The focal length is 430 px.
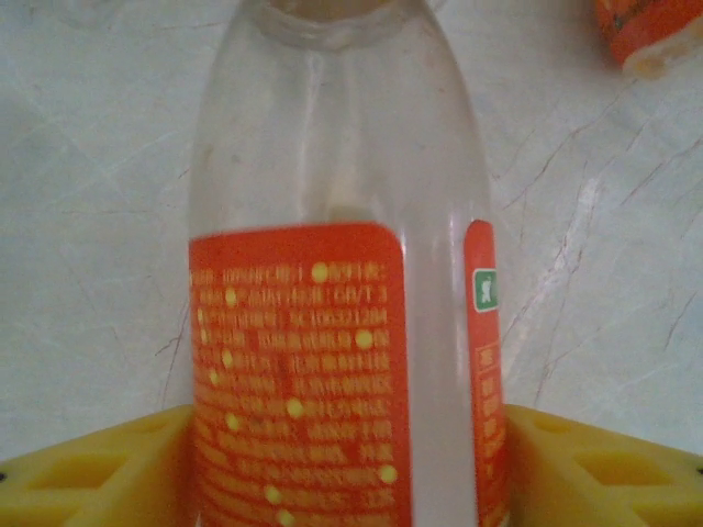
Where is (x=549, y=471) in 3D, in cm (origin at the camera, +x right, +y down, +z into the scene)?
(3.1, 3.2, 6.5)

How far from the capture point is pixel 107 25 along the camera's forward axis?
0.110 metres

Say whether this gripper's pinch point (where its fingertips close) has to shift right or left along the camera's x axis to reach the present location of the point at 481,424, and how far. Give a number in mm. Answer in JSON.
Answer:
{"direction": "right", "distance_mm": 20}

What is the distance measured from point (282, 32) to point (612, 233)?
104 mm

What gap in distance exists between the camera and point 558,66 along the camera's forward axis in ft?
0.386

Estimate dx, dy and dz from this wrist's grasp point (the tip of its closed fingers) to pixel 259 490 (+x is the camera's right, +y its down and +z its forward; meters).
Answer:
(-0.013, -0.003, -0.032)

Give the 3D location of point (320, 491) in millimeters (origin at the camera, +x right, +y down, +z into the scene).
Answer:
(-3, 31, 58)

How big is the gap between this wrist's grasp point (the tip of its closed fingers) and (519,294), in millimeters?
60

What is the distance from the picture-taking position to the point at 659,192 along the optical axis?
0.120 meters

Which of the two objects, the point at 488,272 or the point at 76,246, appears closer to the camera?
the point at 488,272

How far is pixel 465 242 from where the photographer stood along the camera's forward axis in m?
0.065

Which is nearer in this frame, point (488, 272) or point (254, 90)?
point (488, 272)

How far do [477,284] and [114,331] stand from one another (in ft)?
0.309

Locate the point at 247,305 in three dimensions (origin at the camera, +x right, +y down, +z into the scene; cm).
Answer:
(-1.4, 0.6, 6.1)

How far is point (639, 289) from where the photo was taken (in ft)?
0.395

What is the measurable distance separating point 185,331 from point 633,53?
0.430 feet

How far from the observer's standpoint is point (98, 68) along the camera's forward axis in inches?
4.35

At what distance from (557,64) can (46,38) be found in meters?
0.135

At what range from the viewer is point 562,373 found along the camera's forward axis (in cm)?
12.0

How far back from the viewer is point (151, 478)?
2.54 inches

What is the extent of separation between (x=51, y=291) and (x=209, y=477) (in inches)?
2.96

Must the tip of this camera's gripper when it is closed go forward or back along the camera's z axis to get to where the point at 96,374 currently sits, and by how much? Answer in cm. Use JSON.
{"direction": "forward", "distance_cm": 2.0}

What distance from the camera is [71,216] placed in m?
0.111
